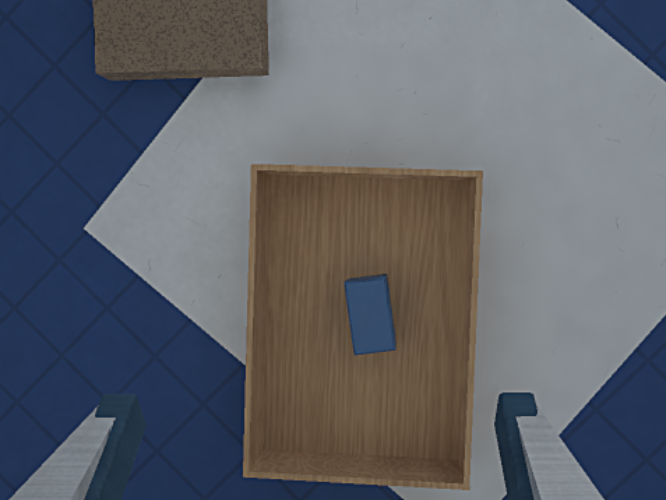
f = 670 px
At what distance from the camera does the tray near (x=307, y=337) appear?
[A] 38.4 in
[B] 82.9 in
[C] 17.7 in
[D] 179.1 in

C

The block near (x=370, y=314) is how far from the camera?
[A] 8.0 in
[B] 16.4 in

B

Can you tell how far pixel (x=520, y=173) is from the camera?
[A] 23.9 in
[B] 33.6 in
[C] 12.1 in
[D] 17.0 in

D

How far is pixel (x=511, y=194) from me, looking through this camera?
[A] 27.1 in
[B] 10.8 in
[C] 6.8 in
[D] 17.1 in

D

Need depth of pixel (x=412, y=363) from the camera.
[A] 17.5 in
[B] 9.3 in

A

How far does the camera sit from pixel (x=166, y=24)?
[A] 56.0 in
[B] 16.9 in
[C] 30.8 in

B

